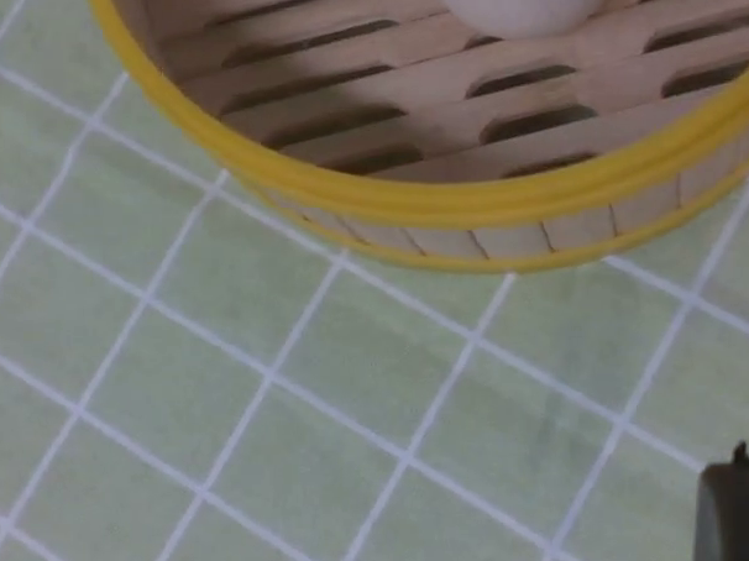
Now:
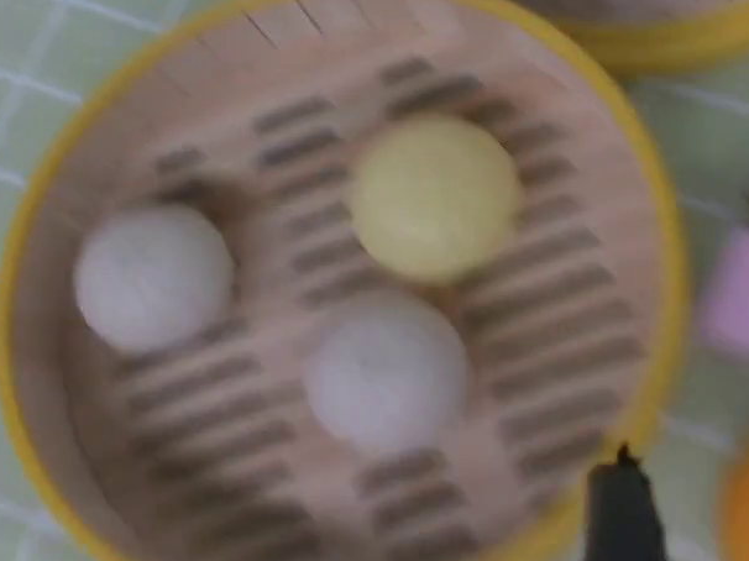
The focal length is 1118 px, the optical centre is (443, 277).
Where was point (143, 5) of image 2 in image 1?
out of view
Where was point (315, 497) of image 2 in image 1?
[412, 87]
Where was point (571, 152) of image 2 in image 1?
out of view
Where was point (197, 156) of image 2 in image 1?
out of view
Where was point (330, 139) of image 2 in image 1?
out of view
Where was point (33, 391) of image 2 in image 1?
out of view
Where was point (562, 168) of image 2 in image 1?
out of view
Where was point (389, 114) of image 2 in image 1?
out of view
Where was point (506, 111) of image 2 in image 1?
out of view
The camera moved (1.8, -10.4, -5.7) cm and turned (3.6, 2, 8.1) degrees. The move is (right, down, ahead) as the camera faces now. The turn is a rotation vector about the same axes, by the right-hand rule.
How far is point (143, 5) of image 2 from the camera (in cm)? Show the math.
In image 1: out of view, so can't triangulate
Depth by eye ≈ 45.2 cm
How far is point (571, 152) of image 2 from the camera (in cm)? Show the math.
In image 1: out of view, so can't triangulate
Depth by eye ≈ 38.5 cm
